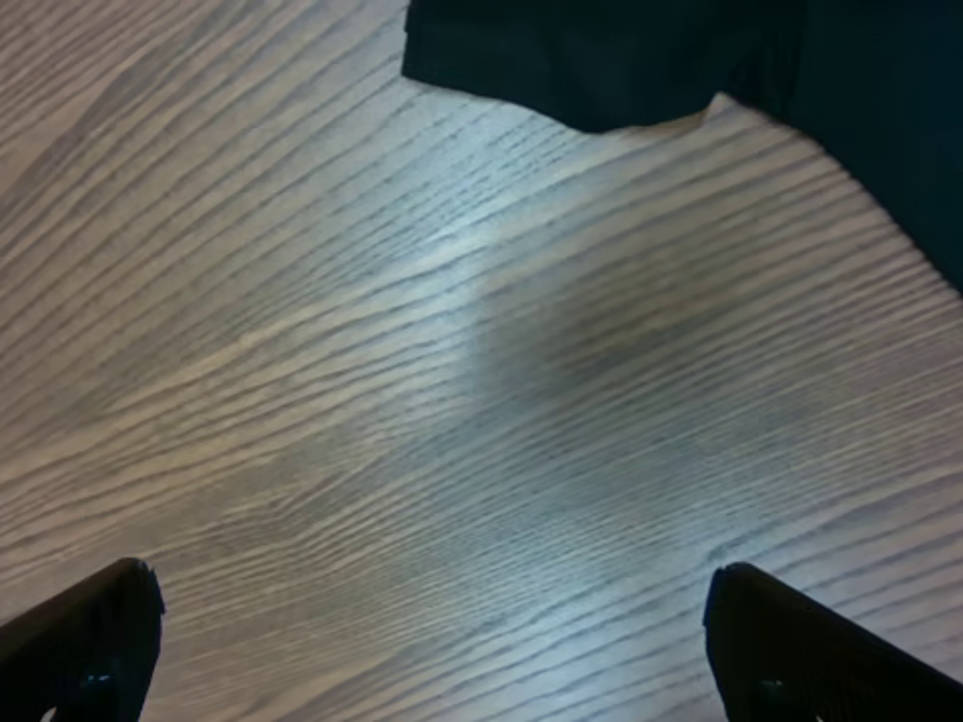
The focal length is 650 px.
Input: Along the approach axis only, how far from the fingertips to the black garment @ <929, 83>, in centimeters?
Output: 16.3 cm
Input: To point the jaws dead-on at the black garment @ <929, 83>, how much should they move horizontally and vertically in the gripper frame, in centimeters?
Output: right 16.5 cm, up 6.5 cm
